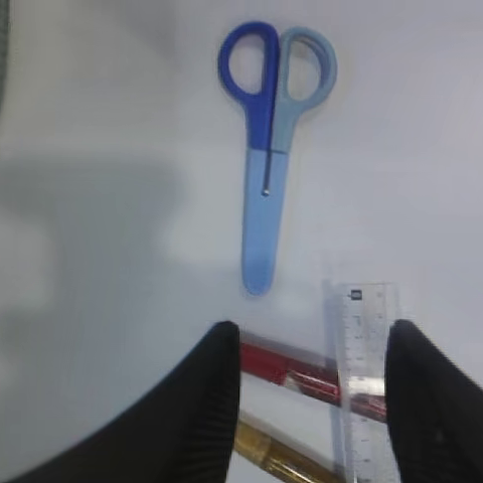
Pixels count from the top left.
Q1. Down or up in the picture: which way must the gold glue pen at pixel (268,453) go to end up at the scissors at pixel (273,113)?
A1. Up.

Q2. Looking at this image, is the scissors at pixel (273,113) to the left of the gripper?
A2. Yes.

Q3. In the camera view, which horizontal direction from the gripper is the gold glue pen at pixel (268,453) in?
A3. Left.

